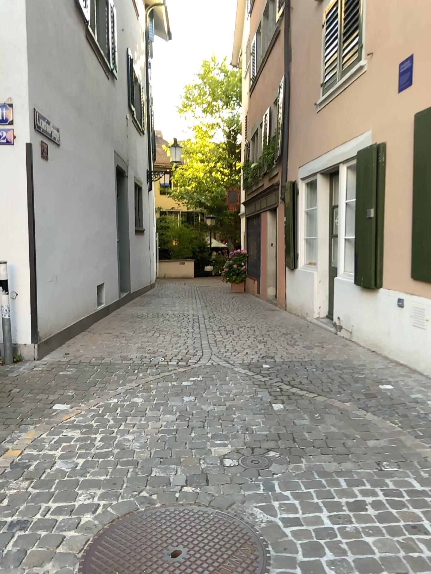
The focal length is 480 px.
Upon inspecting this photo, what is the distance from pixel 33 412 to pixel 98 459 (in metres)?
0.98

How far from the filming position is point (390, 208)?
4.84 meters

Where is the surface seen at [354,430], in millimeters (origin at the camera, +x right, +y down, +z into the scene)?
(895, 958, 3051)

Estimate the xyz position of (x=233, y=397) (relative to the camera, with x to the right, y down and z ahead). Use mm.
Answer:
(149, 916, 3764)

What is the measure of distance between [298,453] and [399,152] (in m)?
3.22

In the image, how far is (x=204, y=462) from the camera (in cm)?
263

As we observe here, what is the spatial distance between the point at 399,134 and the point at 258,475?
364 centimetres

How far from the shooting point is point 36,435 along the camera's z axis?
3.00 metres

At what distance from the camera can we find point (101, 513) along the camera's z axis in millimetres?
2131

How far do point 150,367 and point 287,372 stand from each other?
132 centimetres

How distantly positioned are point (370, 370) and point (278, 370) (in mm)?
851

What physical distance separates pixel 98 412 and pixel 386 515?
80.3 inches

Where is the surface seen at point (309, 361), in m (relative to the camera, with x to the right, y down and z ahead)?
(0.97, 0.82, 4.85)

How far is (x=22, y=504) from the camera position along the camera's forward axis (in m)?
2.19

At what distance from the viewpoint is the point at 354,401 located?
3.60m

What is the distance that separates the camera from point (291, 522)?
2.05 meters

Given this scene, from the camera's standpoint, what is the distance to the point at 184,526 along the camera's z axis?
203 cm

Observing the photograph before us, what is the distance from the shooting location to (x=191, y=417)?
331 cm
